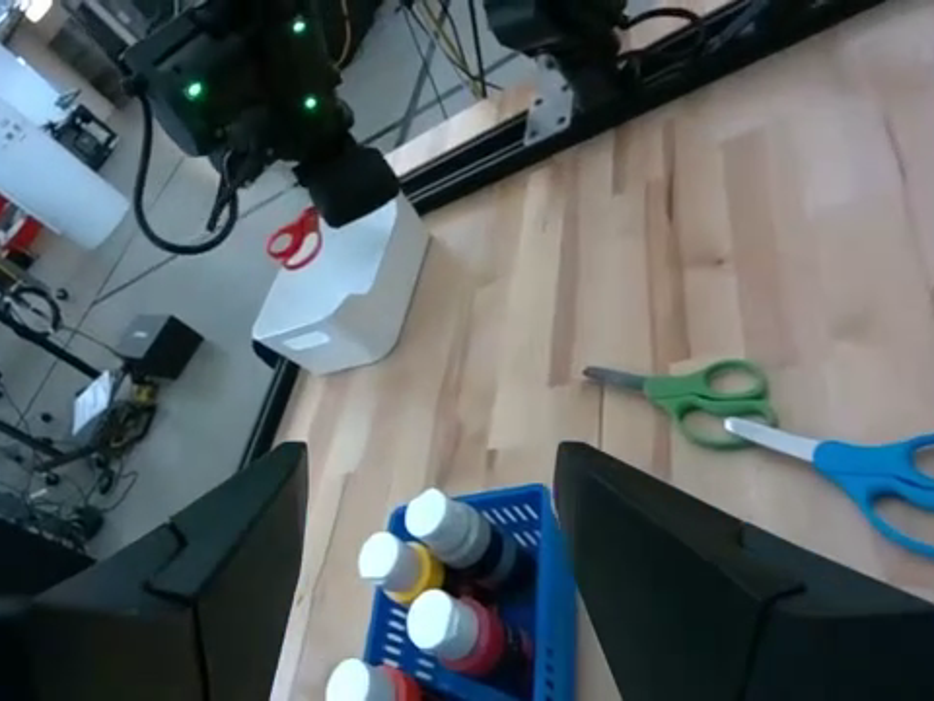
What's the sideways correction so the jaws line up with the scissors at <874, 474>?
Estimate: 21.8 cm right.
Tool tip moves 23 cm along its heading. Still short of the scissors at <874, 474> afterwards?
no
